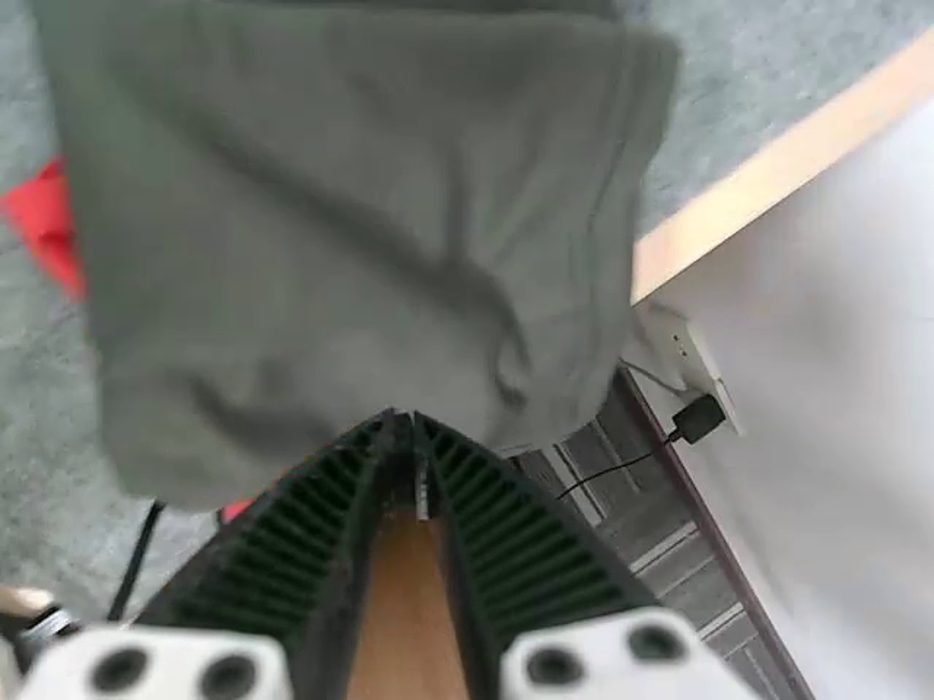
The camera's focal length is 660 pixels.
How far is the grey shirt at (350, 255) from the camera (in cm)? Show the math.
True span ≈ 18.7 cm
Opposite edges: (80, 255), (631, 255)
Apparent span = 631 - 80 = 551 px
Depth = focal length * true span / apparent span = 660 * 18.7 / 551 = 22.4 cm
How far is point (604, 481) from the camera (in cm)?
105.2
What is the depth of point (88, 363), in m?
0.221
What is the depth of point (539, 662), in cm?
7.6
